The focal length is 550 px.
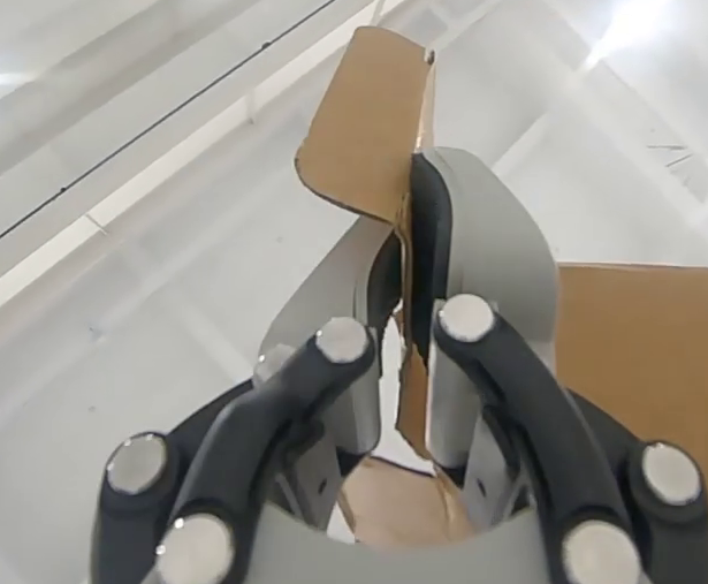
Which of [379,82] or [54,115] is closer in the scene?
[379,82]

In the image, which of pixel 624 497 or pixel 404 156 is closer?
pixel 624 497

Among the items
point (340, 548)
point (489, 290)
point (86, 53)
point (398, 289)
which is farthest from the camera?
point (86, 53)

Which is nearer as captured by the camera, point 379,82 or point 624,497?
point 624,497

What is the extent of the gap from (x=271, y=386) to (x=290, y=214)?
4055 mm

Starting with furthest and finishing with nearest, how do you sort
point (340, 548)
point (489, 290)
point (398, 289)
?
point (398, 289) → point (489, 290) → point (340, 548)

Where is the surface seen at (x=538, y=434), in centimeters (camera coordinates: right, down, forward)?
(2.4, 1.7, 7.1)

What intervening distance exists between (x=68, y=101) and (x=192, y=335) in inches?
74.98

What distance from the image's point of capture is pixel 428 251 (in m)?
0.112

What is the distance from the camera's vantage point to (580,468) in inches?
2.65

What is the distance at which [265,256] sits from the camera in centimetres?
407.1

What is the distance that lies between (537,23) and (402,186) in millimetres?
4614

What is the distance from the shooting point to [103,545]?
0.232 ft

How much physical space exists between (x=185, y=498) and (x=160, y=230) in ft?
13.976

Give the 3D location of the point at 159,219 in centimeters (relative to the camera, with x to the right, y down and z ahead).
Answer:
(-137.5, -53.4, 408.9)

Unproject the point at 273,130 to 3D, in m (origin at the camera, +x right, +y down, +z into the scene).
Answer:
(-0.559, -1.230, 4.108)

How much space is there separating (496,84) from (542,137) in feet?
1.767

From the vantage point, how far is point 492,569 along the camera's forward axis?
0.208ft

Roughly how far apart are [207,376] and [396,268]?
4074 mm

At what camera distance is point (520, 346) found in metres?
0.082

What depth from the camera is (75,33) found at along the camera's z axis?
3656 millimetres

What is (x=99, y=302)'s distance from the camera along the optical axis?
4.053 meters

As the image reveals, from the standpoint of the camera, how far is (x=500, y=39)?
3.964m
